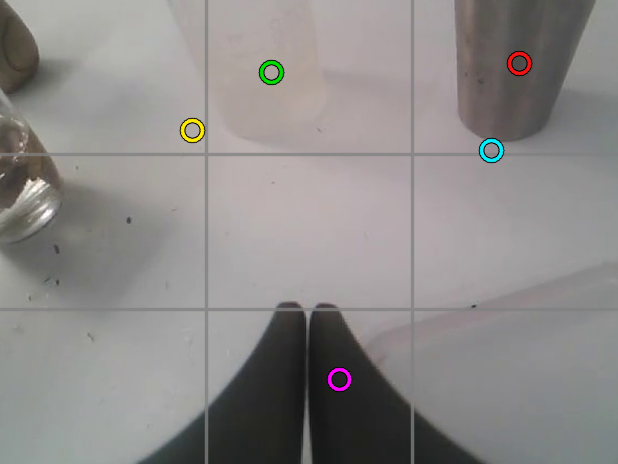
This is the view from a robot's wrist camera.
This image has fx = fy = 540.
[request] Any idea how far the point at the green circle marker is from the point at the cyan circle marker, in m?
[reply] ~0.159 m
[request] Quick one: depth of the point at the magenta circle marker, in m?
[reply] Approximately 0.086 m.
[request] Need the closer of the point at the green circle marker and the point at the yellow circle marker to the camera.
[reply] I'd say the point at the green circle marker.
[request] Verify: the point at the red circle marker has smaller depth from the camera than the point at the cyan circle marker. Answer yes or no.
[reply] Yes.
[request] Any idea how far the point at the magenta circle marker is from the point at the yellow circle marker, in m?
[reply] It's about 0.383 m.
